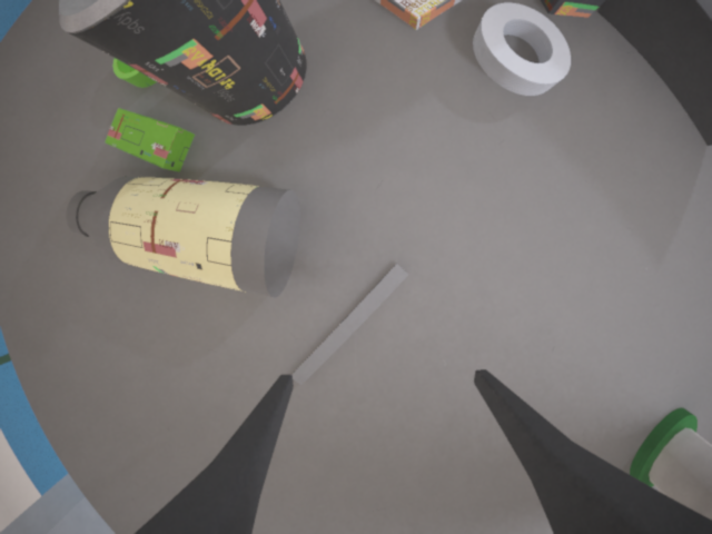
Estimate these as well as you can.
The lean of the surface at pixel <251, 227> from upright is 74 degrees.
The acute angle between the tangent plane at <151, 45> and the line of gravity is 0 degrees.
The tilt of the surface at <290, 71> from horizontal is 90 degrees.
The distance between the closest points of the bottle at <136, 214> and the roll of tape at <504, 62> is 12.8cm.
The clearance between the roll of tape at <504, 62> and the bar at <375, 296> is 12.2cm.
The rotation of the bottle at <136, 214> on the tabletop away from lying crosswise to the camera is 9 degrees.
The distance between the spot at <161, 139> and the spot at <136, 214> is 5.6cm.
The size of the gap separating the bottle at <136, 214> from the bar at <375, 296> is 3.6cm.
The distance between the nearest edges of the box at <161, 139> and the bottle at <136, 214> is 0.7cm.
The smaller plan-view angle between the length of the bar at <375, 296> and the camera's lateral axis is 48 degrees.
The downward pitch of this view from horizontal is 81 degrees.
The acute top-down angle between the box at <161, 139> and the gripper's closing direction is 25 degrees.
